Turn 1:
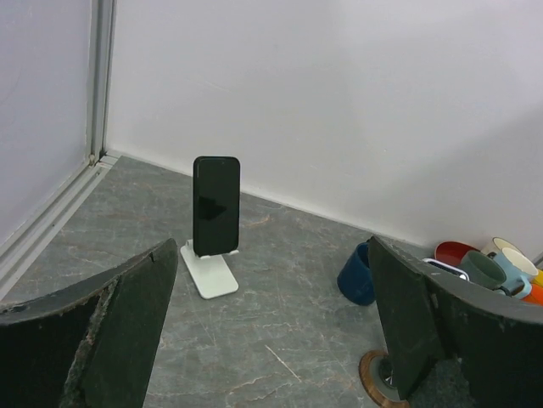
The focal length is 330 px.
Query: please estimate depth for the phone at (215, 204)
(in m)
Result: 0.503 meters
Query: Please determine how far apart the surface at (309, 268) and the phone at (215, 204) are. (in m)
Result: 0.247 meters
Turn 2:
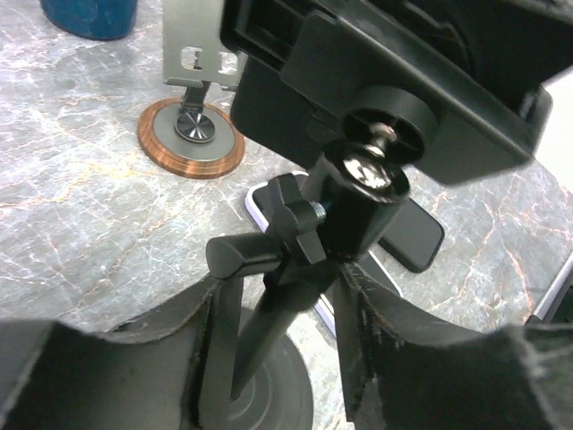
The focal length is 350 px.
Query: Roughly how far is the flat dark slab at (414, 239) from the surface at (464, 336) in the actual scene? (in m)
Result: 0.293 meters
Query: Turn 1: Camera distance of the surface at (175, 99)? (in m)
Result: 0.684 meters
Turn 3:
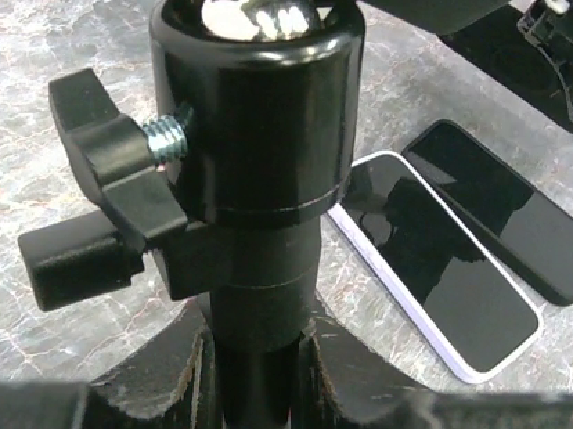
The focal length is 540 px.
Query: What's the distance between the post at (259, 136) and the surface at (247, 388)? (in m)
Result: 0.056 meters
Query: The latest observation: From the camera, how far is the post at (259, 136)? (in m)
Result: 0.067 meters
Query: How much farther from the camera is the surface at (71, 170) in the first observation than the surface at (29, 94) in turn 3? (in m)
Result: 0.353 meters
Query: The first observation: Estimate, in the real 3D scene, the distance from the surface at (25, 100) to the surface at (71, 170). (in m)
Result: 0.226 meters
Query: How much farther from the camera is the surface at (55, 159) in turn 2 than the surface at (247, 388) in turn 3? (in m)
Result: 0.150 meters
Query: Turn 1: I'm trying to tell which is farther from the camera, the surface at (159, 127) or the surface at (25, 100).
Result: the surface at (159, 127)
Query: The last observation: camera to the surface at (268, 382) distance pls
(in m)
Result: 0.102 meters
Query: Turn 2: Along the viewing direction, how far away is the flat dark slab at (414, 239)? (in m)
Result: 0.341 meters
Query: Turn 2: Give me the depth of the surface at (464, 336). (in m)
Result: 0.061 meters
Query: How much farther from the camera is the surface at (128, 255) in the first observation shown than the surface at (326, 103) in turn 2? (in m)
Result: 0.427 meters
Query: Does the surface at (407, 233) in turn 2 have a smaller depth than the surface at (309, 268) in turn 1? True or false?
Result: true
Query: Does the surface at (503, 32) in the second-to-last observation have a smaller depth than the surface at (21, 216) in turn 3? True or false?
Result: true
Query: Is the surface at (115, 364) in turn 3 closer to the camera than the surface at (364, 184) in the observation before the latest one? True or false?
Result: false
